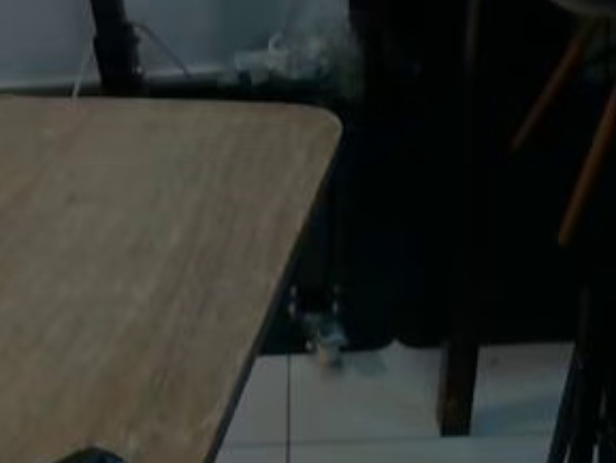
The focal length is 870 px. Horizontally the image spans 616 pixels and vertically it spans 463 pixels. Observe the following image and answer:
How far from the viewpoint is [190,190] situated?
44.0 cm

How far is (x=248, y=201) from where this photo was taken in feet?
1.406

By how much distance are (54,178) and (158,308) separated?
0.133 m

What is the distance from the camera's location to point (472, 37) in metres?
0.895

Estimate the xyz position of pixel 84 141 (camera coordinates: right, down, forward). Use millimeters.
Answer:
(-125, -49, 490)

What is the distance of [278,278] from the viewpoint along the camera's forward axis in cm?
37.8

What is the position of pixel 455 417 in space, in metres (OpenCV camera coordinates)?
(0.204, 0.258, 1.177)

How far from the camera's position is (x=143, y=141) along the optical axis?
48.5cm

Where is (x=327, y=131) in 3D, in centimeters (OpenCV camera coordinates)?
(1.1, -5.3, 48.2)

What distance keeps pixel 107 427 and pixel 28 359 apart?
56 mm

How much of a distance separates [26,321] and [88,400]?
2.40 inches

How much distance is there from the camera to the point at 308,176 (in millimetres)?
444

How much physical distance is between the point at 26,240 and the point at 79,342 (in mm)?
86

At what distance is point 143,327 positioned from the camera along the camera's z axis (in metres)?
0.356

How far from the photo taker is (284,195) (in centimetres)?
43.0

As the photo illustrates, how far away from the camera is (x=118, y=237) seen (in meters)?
0.411
